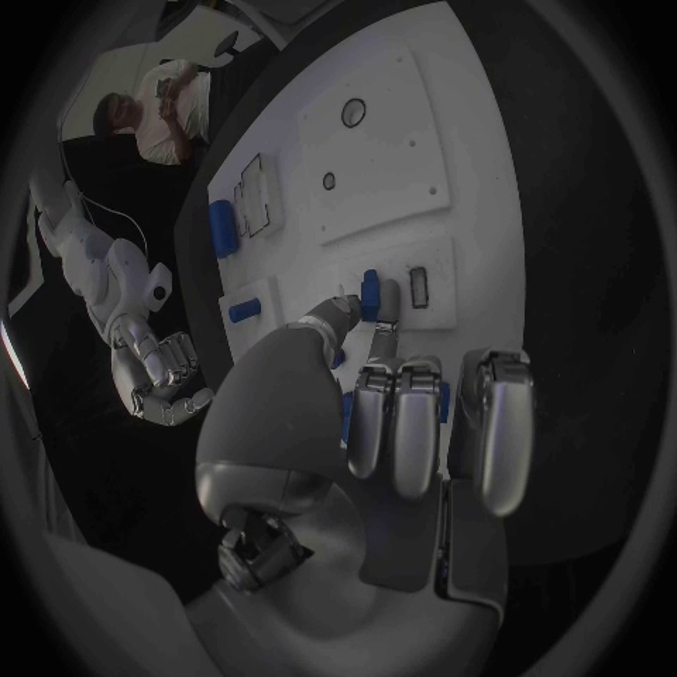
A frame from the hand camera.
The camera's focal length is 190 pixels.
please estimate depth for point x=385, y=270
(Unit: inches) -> It's roughly 5.0 inches from the lens.
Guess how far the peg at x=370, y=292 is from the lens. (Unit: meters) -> That's 0.128 meters.
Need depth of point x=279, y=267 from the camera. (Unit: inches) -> About 7.6 inches from the camera.
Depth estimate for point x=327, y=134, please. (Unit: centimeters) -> About 11.9 centimeters from the camera.
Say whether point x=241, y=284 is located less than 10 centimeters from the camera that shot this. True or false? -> false
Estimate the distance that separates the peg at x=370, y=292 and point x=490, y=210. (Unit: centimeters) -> My estimate is 9.2 centimeters.
